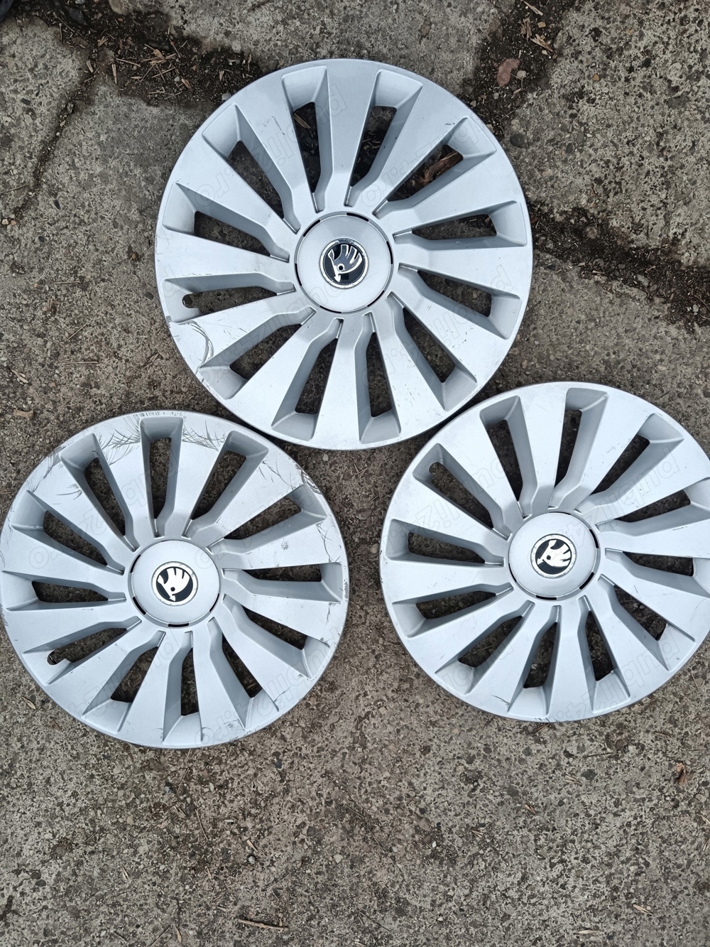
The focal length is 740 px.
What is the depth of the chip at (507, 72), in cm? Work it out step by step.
Edges: (517, 58), (499, 86)
Real size ≈ 3.7 cm
Apparent size = sqrt((517 - 499)^2 + (86 - 58)^2) = 33 px
Depth = focal length * real size / apparent size = 740 * 3.7 / 33 = 83.0 cm
